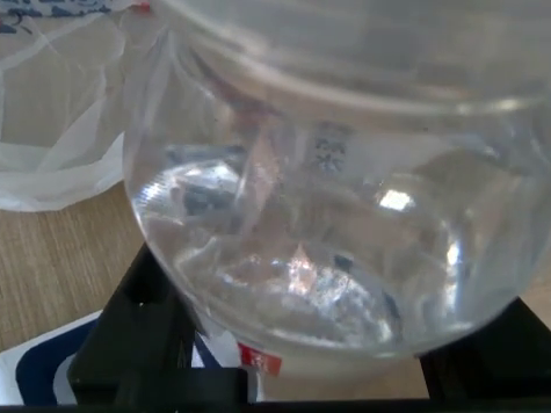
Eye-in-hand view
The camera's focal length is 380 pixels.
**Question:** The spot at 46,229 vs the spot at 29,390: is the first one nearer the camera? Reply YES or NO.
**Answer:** NO

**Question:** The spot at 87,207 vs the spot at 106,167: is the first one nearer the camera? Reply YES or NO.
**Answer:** NO

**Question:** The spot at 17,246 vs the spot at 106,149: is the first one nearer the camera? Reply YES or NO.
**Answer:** YES

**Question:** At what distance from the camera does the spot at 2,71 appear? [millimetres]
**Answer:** 276

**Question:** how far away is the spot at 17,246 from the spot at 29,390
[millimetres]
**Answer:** 115

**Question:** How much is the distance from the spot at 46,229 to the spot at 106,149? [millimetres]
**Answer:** 72

